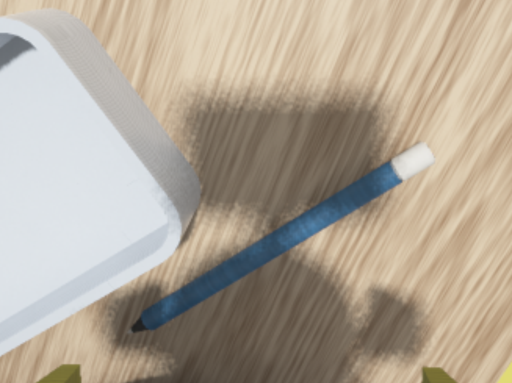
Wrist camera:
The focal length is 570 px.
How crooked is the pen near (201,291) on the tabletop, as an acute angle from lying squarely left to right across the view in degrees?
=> 36°
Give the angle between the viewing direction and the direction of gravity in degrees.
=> 24°
